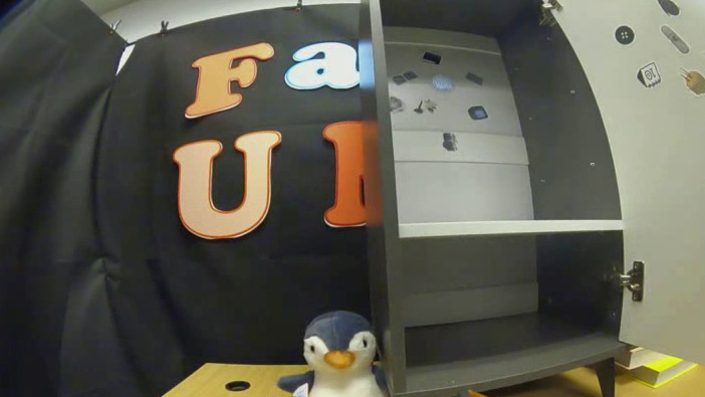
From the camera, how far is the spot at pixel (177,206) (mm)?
839 millimeters.
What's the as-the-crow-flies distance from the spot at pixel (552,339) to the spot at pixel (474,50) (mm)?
818 millimeters.
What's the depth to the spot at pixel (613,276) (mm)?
363 millimeters.
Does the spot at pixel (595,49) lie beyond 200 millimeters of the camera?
Yes.
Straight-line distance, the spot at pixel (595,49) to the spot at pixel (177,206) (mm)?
1066 millimeters.
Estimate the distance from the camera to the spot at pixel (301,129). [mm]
893 millimeters.
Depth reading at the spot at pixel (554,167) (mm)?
564 millimeters.
